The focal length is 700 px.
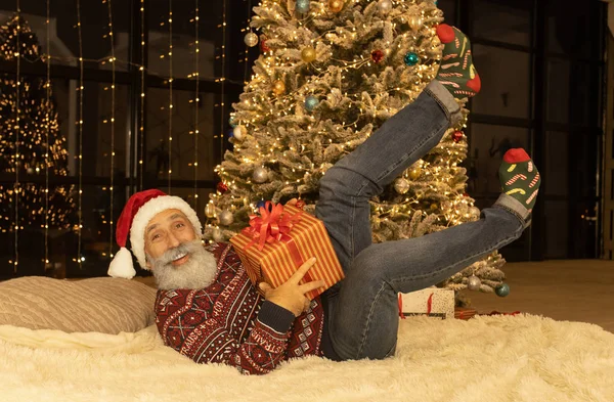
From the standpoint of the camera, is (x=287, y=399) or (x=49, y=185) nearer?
(x=287, y=399)

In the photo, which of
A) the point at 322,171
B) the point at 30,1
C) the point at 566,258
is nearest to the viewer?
the point at 322,171

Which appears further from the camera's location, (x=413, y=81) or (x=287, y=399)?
(x=413, y=81)

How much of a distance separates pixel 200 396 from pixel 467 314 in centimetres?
228

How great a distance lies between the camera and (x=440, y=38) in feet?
6.18

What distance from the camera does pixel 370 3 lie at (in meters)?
3.38

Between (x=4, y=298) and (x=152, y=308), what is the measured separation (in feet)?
1.79

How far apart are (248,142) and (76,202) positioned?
2.43 metres

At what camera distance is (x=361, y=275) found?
1.83m

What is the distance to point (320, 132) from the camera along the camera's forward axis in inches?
131

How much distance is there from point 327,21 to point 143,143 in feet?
8.86

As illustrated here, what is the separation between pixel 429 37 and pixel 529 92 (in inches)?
174

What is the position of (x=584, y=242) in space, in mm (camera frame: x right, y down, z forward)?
(3216, 486, 8047)

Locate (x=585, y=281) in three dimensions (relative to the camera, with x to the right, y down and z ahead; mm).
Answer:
(2303, 668, 5742)

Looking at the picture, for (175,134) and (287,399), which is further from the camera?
(175,134)

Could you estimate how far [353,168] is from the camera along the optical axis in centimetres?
184

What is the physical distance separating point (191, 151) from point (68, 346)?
3.97 metres

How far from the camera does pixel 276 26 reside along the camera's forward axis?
3.53 m

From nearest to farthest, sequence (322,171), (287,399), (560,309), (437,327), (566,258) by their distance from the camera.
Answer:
(287,399) → (437,327) → (322,171) → (560,309) → (566,258)

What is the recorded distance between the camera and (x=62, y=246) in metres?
5.38

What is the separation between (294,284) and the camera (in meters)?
1.84

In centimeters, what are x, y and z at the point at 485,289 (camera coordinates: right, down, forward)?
(98, 49, 382)

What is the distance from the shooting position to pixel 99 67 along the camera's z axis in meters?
5.48
